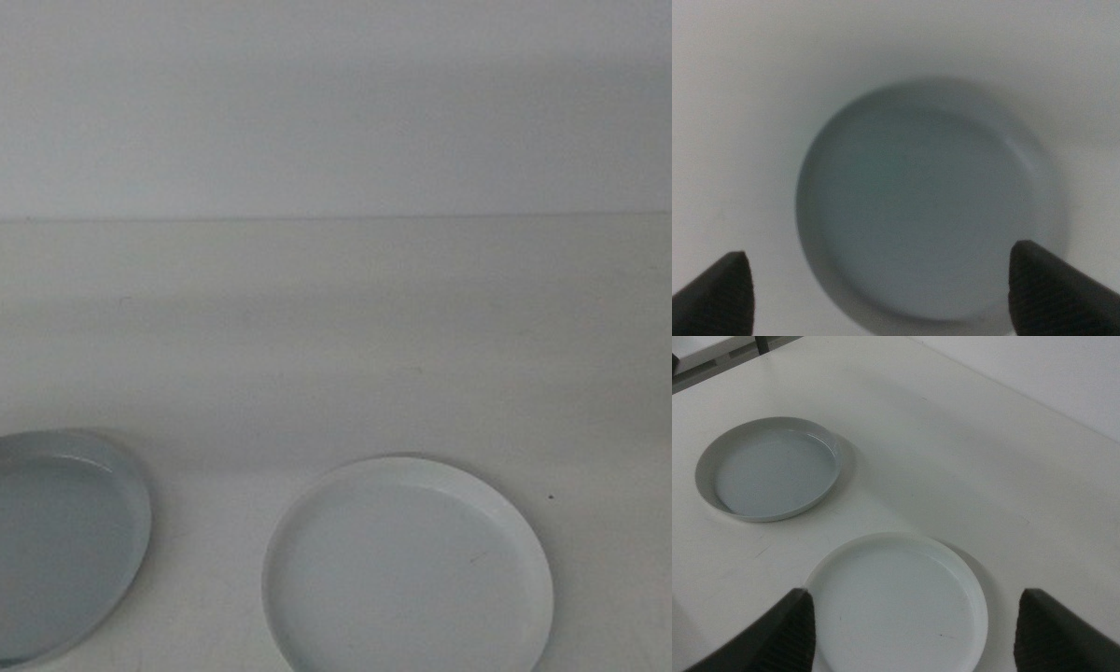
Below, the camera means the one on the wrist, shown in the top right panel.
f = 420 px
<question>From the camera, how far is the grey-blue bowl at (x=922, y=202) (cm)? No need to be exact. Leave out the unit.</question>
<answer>30</answer>
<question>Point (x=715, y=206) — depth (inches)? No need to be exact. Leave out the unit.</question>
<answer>11</answer>
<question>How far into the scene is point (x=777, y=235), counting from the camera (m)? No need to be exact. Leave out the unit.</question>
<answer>0.28</answer>
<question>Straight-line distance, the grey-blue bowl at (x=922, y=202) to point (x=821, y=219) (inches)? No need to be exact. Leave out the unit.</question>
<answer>3</answer>
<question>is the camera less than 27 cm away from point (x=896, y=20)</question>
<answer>No</answer>
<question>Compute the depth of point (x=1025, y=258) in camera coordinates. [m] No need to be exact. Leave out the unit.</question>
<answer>0.11</answer>
